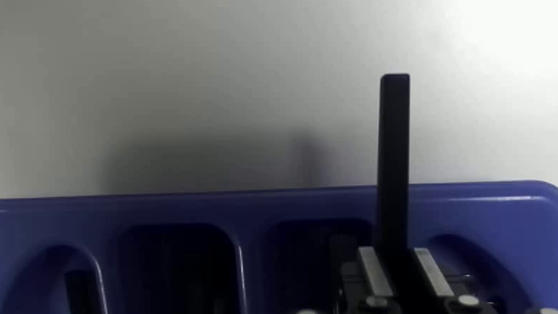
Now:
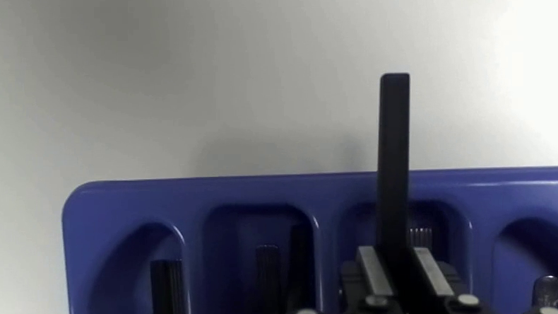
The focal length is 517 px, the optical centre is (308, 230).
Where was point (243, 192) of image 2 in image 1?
[158, 212]
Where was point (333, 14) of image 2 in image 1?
[247, 8]
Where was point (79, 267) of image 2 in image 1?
out of view
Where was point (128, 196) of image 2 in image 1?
[29, 217]
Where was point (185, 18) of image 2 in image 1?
[80, 7]
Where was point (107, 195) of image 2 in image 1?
[5, 216]
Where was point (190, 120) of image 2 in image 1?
[95, 121]
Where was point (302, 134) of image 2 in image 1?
[219, 136]
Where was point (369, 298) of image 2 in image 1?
on the gripper
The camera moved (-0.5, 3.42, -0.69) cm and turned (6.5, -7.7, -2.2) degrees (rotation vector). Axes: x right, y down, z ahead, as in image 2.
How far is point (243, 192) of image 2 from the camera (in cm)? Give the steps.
Same point in image 1: (158, 212)
Lens distortion: small
With the camera's turn undone = (158, 212) rotated by (-6.5, 7.7, 2.2) degrees = (230, 266)
Parallax in y = 266 − 192 = 74 px
Pixels from centre = 266 − 230 = 36 px
Depth = (focal length × move down − pixels from centre × move ahead) ÷ parallax = (517 × 3.42 − 36 × (-0.69)) ÷ 74 = (1768.14 − (-24.84)) ÷ 74 = 1792.98 ÷ 74 = 24.2 cm
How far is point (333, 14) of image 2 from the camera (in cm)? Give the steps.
Same point in image 1: (247, 8)
Lens distortion: small
With the camera's turn undone = (247, 8) rotated by (-6.5, 7.7, 2.2) degrees = (325, 75)
Parallax in y = 75 − 14 = 61 px
Pixels from centre = 75 − 230 = -155 px
Depth = (focal length × move down − pixels from centre × move ahead) ÷ parallax = (517 × 3.42 − (-155) × (-0.69)) ÷ 61 = (1768.14 − 106.95) ÷ 61 = 1661.19 ÷ 61 = 27.2 cm
